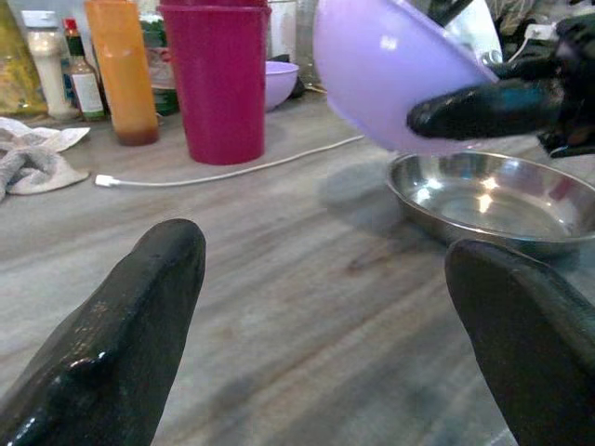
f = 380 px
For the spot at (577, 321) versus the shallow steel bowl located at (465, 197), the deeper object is the shallow steel bowl located at (465, 197).
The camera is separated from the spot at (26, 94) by 20.2 inches.
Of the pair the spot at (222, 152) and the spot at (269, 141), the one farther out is the spot at (269, 141).
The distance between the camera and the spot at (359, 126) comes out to 9.1 inches.
